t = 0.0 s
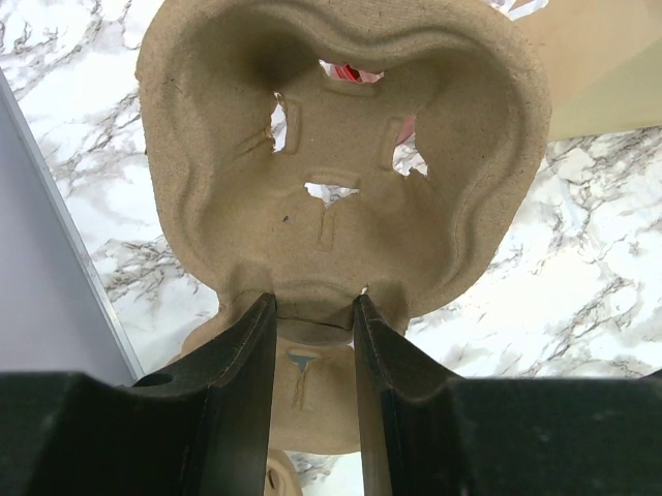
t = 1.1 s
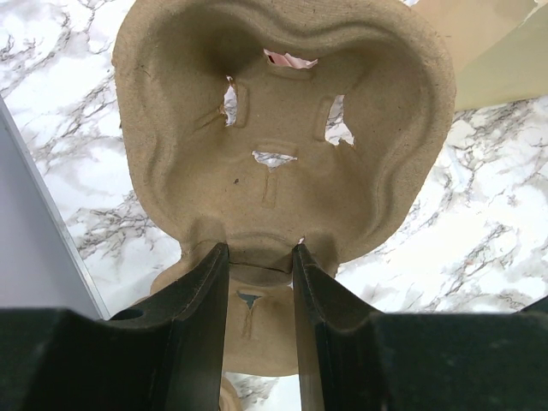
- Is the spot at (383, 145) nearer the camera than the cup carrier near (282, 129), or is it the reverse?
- the spot at (383, 145)
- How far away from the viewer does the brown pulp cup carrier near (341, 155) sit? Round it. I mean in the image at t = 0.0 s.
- about 0.15 m
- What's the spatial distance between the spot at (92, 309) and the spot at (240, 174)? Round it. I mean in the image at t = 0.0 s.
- about 0.41 m
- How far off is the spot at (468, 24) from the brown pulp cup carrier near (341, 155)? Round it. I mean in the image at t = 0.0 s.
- about 0.07 m
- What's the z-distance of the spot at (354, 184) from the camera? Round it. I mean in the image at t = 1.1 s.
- about 0.14 m
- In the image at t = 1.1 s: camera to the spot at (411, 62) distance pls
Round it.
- about 0.09 m
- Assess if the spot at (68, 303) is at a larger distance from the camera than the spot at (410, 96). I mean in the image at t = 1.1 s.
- yes
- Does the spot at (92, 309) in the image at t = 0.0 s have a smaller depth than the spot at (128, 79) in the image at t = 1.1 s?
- no
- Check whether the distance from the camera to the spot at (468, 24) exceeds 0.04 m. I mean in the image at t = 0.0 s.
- yes
